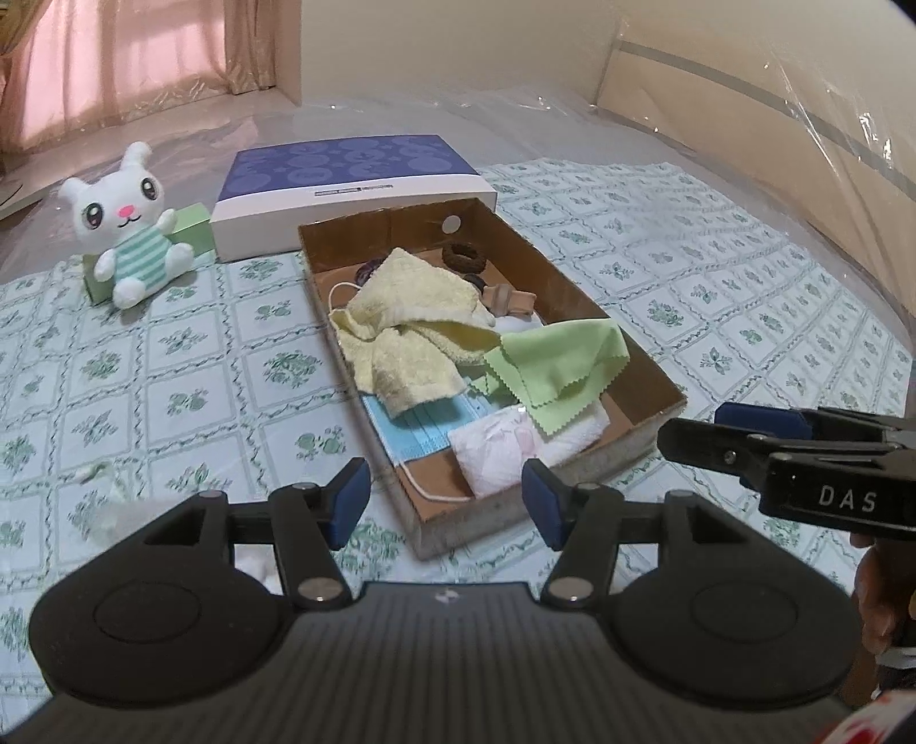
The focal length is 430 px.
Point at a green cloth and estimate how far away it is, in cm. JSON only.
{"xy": [558, 368], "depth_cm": 29.5}
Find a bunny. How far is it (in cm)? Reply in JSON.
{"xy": [119, 218], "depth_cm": 34.1}
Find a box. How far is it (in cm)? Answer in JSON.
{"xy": [278, 189], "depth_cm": 48.4}
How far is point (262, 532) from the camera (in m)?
0.088
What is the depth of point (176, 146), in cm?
82.6
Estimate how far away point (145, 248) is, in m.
0.377
